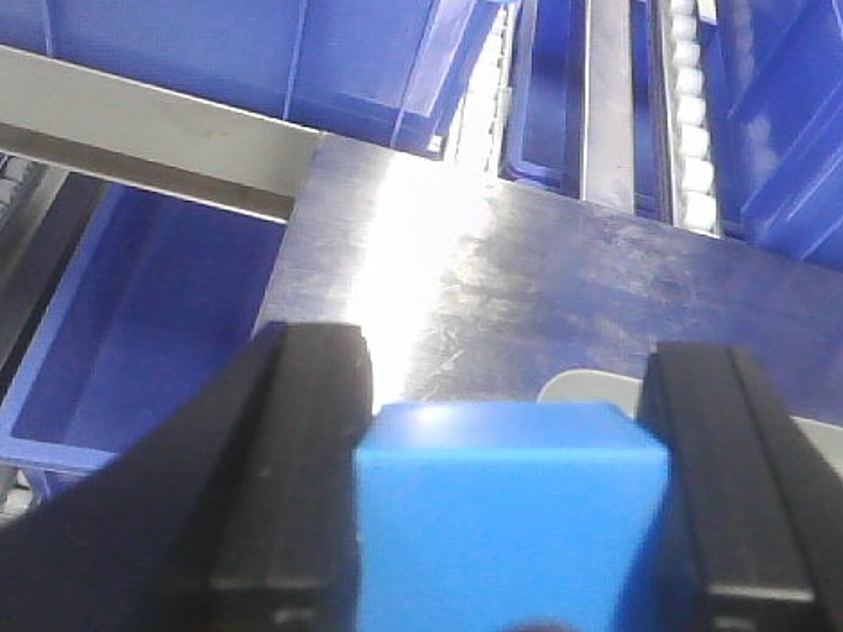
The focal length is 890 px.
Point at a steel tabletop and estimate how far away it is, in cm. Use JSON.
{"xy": [469, 265], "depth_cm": 47.5}
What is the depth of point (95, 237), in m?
0.88
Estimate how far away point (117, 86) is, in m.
0.52
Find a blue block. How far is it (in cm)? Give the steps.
Location: (514, 534)
Edges: (361, 537), (645, 543)
Apparent span = sqrt((645 - 361)**2 + (543 - 537)**2) = 284 px
Real span ~ 3.0 cm
Distance = focal length * real span / apparent span = 890 * 3.0 / 284 = 9.4 cm
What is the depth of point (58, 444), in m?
0.76
